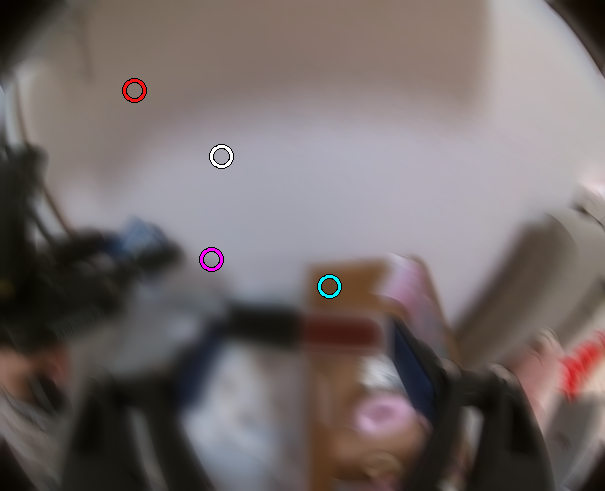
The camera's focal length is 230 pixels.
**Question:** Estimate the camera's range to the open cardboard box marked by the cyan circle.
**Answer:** 349 millimeters

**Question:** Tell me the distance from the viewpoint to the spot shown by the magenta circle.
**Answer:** 323 millimeters

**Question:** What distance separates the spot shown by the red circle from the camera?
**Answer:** 165 millimeters

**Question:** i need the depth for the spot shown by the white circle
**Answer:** 224 millimeters

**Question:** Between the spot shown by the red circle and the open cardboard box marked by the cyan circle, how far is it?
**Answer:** 383 millimeters

